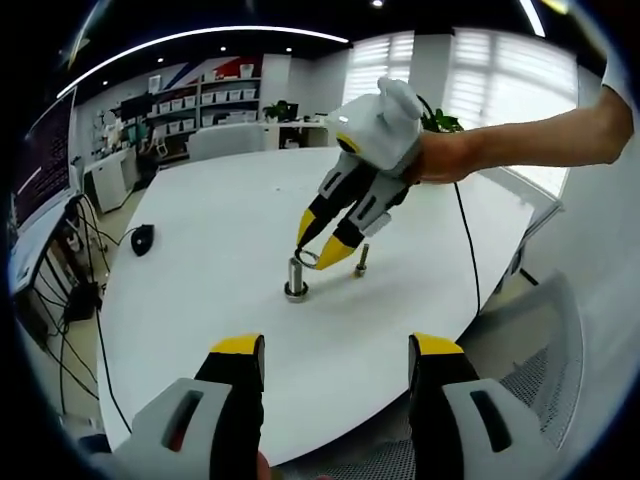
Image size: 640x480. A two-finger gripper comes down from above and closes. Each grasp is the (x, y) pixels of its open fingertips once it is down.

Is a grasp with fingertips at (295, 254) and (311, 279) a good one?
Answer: Yes

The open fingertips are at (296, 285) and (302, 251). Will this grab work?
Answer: Yes

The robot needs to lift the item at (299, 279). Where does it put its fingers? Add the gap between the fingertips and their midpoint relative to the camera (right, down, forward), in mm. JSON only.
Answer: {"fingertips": [[273, 264], [318, 269]], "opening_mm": 61, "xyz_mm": [-45, 30, 279]}

